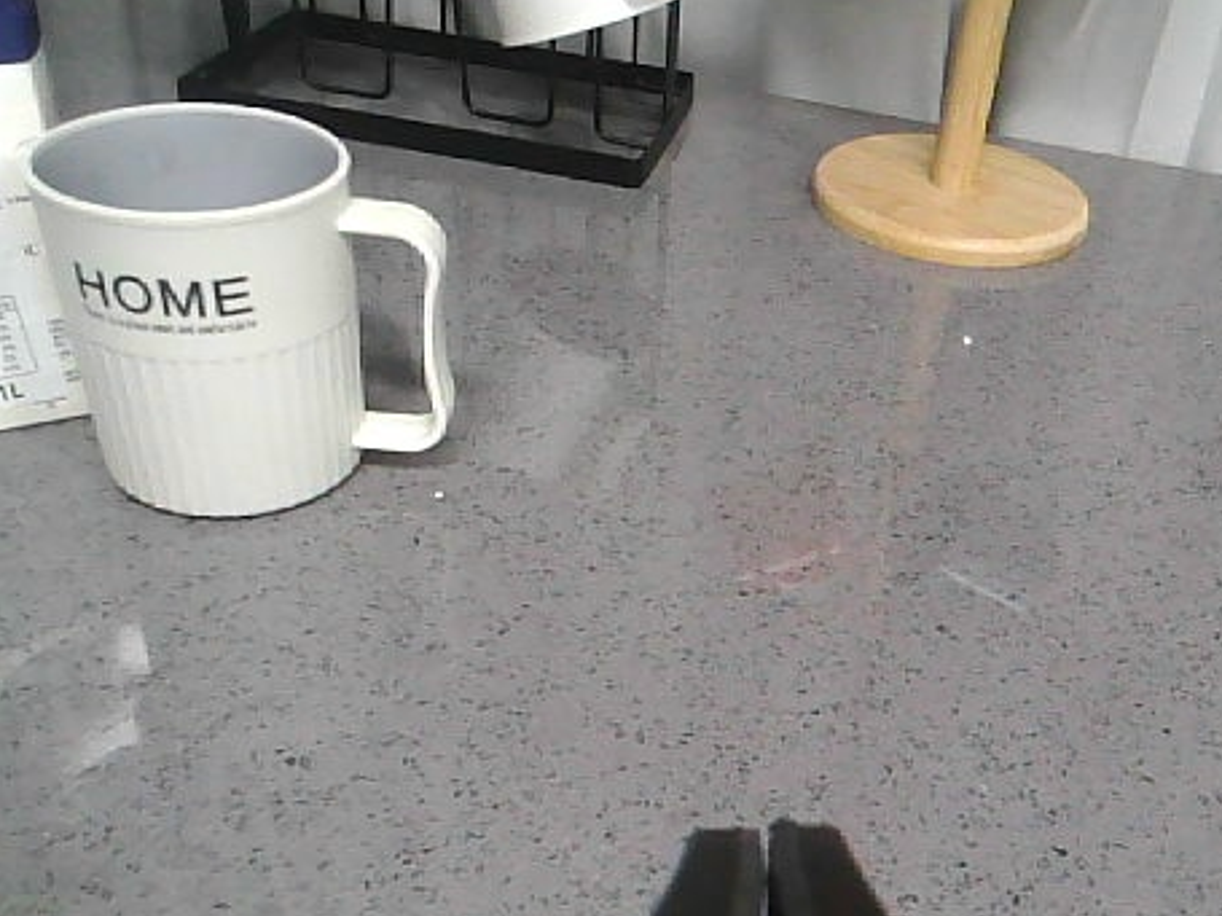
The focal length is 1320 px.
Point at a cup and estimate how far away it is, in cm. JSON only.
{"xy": [197, 221], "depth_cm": 33.9}
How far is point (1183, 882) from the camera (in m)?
0.324
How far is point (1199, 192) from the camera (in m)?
0.699
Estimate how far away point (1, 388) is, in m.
0.413
